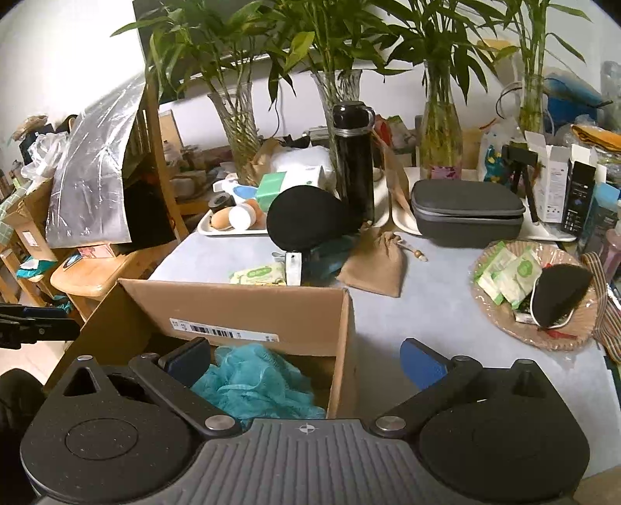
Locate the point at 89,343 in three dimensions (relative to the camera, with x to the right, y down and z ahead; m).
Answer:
(-0.224, 0.077, 0.231)

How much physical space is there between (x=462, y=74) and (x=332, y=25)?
0.334 metres

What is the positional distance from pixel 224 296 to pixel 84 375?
0.590ft

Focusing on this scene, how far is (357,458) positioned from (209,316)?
0.800ft

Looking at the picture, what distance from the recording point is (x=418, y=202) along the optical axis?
456 mm

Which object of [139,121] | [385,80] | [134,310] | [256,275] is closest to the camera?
[134,310]

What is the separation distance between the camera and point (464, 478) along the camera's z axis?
0.036 meters

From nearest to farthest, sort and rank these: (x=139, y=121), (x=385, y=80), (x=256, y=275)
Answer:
1. (x=256, y=275)
2. (x=139, y=121)
3. (x=385, y=80)

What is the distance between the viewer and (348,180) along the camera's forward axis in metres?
0.502

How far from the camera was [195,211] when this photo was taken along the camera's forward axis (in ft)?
3.368

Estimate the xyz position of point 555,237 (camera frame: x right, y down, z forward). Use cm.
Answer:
(49.8, -6.4, 42.3)

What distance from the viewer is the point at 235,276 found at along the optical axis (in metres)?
0.480

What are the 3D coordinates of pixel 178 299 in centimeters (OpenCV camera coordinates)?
(-12.6, 2.9, 26.5)

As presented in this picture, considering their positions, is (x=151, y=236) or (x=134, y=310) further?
(x=151, y=236)

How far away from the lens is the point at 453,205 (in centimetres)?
42.7

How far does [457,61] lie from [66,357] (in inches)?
32.94

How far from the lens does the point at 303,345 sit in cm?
25.9

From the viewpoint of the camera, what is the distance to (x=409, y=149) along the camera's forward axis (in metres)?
0.848

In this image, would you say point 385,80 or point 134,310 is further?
point 385,80

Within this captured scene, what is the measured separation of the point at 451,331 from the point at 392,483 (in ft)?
1.181

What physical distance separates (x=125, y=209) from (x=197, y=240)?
27.9 centimetres

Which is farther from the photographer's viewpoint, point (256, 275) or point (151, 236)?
point (151, 236)

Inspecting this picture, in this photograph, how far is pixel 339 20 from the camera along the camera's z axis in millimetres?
408
